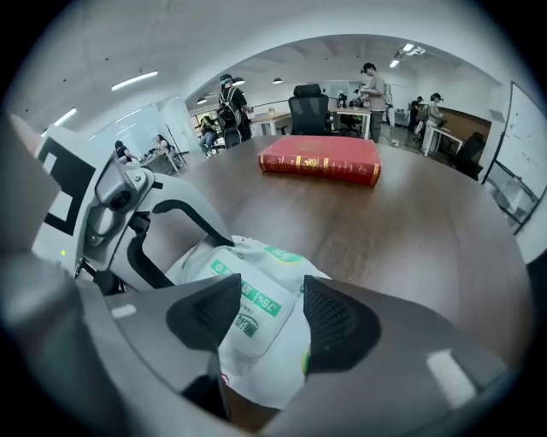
Compute the depth of the spot at pixel (368, 241) in camera coordinates. Use a full sentence.

The z-distance from the camera to the spot at pixel (368, 241) is 15cm.

Compute the depth of the spot at pixel (298, 321) in camera coordinates. Use a full sentence.

The z-distance from the camera to the spot at pixel (298, 321) is 9cm.

Compute the depth of the spot at pixel (187, 260) in camera coordinates. Use a full sentence.

The z-distance from the camera to the spot at pixel (187, 260) is 14cm.

